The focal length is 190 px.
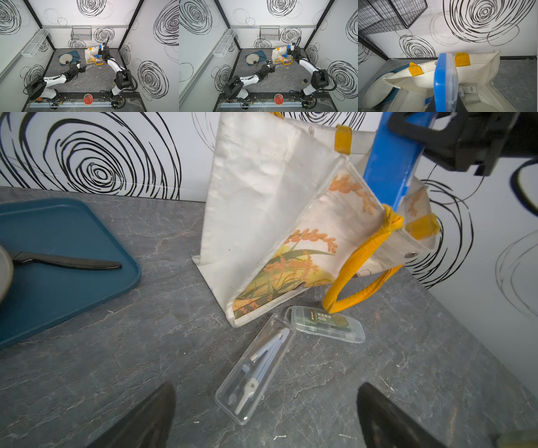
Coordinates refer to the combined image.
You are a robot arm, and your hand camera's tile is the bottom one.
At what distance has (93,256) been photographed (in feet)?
0.900

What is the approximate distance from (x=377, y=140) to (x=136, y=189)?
1.544 ft

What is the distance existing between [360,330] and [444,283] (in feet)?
1.334

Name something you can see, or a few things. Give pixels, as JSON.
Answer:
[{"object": "yellow handle", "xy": [364, 263]}]

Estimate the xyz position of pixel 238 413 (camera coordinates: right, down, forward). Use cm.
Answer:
(-3.2, 13.4, 20.4)

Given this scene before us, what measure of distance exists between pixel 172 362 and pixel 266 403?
12.1 centimetres

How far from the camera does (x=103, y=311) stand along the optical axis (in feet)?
0.772

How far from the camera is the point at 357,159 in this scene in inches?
12.94

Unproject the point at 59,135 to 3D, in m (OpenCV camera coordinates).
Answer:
(-0.361, -0.239, 0.326)

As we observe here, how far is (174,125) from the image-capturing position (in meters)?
0.375

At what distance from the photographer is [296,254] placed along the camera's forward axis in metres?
0.229

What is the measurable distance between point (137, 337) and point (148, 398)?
0.186 meters

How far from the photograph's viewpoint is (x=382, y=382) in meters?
0.292

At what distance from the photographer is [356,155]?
1.066 feet

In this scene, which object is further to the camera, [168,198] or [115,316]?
[168,198]

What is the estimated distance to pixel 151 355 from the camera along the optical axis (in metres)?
0.221

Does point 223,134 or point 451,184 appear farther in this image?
point 451,184

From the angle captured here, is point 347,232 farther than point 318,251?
No
